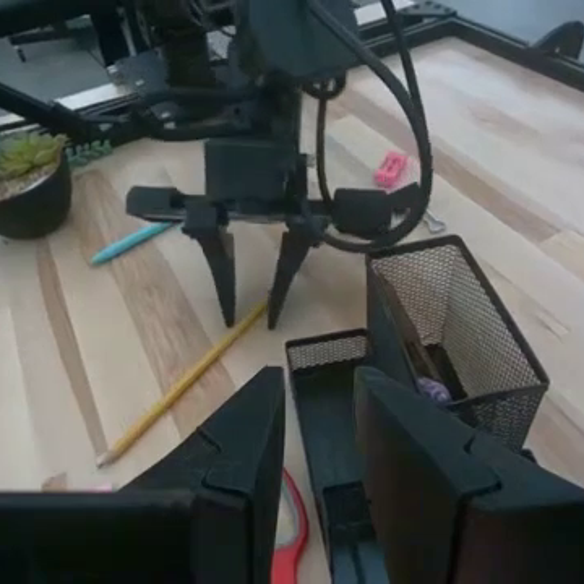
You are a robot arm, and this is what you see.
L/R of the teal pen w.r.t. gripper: left
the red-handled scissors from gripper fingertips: 20.8 cm
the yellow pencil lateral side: left
